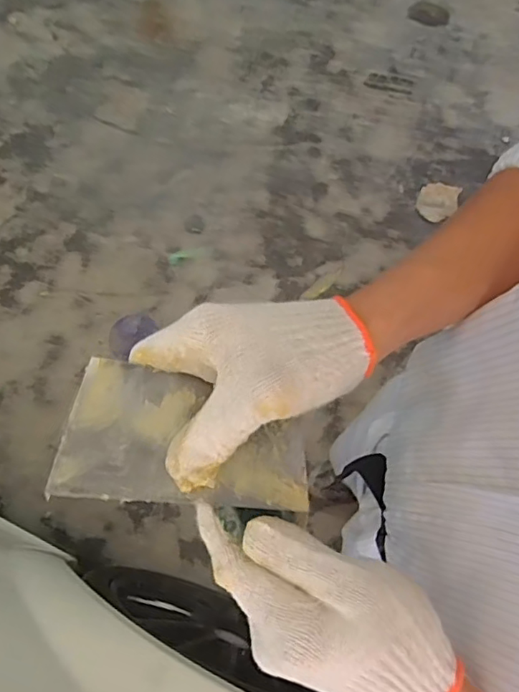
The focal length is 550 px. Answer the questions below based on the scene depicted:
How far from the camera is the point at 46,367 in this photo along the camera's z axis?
153.2cm

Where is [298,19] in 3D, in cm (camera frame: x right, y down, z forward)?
(13.3, -111.1, 188.6)

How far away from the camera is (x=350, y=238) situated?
163.9cm

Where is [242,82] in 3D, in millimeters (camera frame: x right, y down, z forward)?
(-55, -862, 1810)

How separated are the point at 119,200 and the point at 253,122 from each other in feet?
1.631

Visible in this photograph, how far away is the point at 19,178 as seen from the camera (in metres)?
1.703

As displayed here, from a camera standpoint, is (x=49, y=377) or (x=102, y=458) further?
(x=49, y=377)

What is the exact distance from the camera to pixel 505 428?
1.031 feet

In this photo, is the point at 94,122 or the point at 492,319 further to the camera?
the point at 94,122

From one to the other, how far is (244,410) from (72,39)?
6.497 feet

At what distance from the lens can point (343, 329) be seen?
30.0 centimetres

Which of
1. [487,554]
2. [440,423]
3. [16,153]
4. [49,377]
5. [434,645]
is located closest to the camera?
[434,645]

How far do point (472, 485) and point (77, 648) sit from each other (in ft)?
2.008

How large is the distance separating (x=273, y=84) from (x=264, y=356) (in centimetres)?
174.4

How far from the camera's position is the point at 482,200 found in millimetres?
343

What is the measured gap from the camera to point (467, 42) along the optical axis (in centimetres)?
185.0

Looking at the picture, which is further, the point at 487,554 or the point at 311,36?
the point at 311,36

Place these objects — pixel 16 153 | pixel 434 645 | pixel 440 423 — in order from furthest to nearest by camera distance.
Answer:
pixel 16 153 → pixel 440 423 → pixel 434 645

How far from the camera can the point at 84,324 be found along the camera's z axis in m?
1.564

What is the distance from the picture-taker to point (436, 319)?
0.333 m

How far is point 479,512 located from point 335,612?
0.113 m

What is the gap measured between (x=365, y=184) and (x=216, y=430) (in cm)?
154.0

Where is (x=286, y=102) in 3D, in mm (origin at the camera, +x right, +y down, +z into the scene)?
(86, -780, 1778)
